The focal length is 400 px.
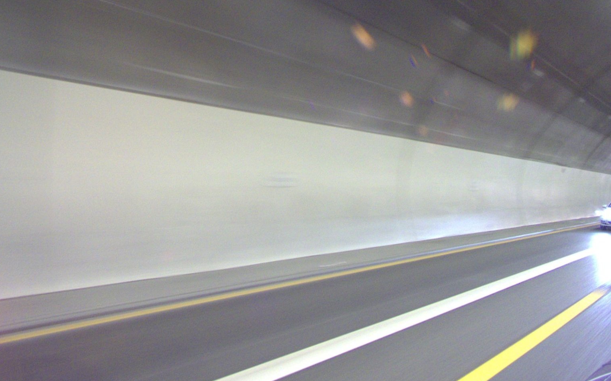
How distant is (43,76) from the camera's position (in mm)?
5311

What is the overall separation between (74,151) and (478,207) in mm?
14338

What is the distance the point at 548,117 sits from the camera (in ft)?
59.2

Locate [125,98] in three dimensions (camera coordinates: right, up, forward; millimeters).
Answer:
(-2900, 1429, 6197)

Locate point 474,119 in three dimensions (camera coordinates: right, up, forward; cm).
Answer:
(574, 235, 1413)

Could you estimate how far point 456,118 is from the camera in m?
13.4

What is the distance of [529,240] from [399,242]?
473cm

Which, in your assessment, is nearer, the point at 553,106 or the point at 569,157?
the point at 553,106

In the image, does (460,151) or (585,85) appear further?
(585,85)

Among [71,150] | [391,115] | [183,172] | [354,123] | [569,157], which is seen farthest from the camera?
[569,157]

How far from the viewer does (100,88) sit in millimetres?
5883

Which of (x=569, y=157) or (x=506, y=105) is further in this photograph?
(x=569, y=157)

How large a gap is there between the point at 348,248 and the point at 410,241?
109 inches

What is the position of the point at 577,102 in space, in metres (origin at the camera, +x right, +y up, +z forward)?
(11.95, 3.75, 18.69)

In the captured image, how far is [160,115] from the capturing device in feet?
21.9

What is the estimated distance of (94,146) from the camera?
604cm

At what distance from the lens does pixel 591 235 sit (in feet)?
48.9

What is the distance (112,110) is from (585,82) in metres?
18.5

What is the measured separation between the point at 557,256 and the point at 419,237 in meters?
3.59

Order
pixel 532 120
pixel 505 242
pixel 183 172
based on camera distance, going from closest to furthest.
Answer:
1. pixel 183 172
2. pixel 505 242
3. pixel 532 120

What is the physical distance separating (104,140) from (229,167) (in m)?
2.41

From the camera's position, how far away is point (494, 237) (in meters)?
13.4

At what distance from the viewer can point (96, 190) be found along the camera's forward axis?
608cm
